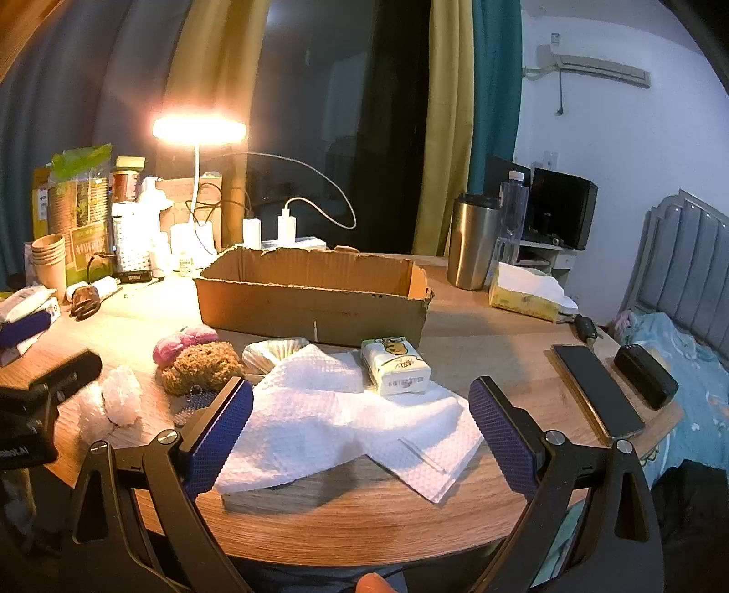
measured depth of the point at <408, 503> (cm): 14
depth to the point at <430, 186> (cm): 96
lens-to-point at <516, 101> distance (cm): 116
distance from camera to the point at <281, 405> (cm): 17
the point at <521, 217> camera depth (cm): 48
